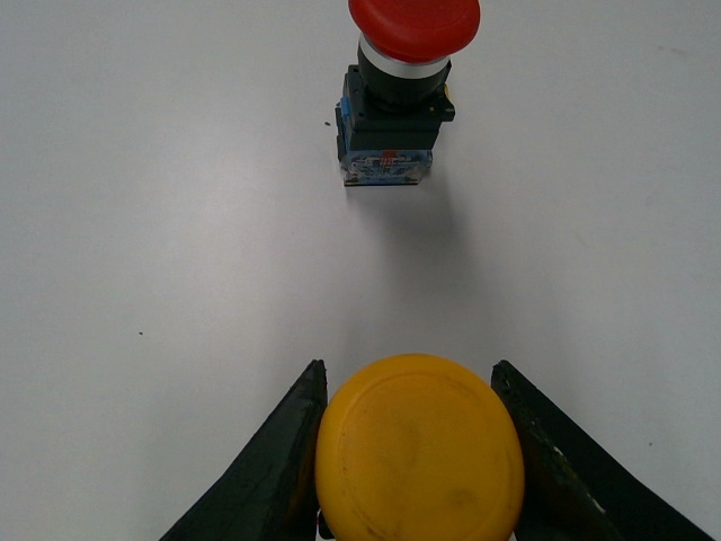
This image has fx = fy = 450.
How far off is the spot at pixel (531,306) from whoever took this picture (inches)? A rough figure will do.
7 in
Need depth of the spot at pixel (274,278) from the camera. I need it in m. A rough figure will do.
0.17 m
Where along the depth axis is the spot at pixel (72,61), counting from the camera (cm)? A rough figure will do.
19 cm
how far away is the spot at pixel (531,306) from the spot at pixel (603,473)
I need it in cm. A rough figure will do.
12 cm
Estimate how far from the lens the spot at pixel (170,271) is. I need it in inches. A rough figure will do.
6 in
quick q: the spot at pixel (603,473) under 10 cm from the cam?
Yes
